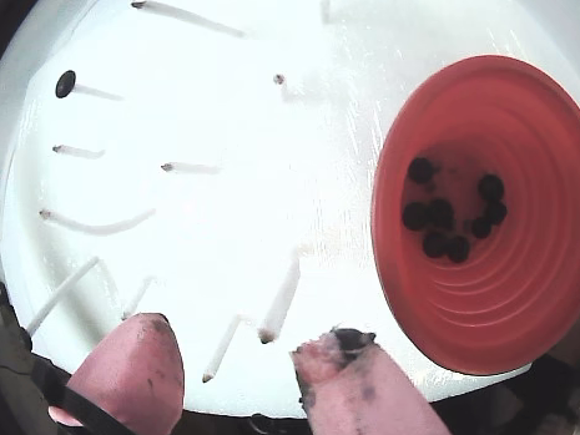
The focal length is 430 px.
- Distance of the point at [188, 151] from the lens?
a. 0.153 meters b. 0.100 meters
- a.
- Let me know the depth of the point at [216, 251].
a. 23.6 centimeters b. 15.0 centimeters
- b.
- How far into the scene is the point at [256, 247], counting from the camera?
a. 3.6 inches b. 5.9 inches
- b.
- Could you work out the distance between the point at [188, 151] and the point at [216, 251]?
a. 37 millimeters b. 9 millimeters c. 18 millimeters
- a.
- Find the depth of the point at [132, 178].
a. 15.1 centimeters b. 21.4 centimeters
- a.
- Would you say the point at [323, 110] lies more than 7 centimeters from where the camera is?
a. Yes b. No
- a.
